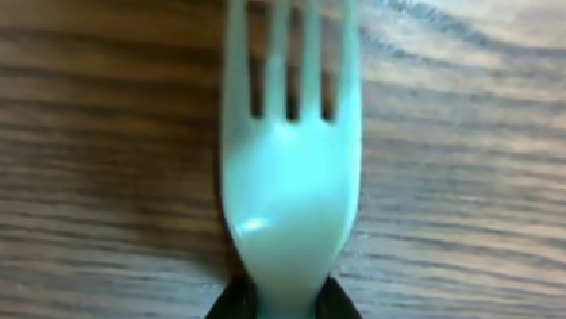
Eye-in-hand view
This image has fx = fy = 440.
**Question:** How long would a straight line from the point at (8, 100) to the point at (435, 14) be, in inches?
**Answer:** About 3.1 in

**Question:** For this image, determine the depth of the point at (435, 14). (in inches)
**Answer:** About 3.0 in

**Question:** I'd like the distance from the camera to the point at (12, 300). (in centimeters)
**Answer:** About 9.9 cm

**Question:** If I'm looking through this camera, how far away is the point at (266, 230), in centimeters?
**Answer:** About 8.4 cm

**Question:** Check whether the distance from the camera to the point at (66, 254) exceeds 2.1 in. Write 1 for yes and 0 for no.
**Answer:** 1

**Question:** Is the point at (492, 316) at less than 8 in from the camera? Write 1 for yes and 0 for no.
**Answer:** 1

